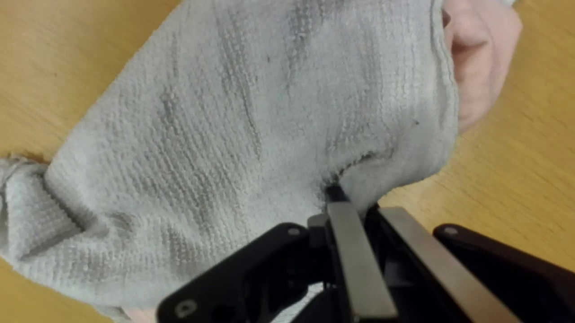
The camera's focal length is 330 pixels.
| the pink shirt seen at (482, 67) z distance from camera | 15.5 cm |
| sensor-to-spot at pixel (561, 70) distance | 21.5 cm |
| closer one (the spot at pixel (70, 264), the spot at pixel (531, 242)) | The spot at pixel (70, 264) |
| the spot at pixel (240, 35)-the spot at pixel (193, 181) closer to camera | The spot at pixel (240, 35) |
